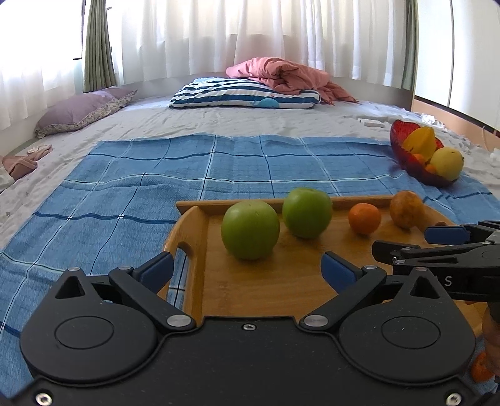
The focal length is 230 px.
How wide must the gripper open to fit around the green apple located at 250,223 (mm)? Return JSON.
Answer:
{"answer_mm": 57}
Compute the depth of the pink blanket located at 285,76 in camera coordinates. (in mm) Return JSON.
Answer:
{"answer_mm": 960}
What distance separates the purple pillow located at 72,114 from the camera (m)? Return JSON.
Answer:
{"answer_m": 0.821}
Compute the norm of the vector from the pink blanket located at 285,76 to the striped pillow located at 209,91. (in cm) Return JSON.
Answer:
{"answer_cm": 35.8}
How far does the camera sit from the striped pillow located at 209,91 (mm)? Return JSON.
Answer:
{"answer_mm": 999}
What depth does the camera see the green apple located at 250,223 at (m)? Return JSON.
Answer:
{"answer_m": 0.216}
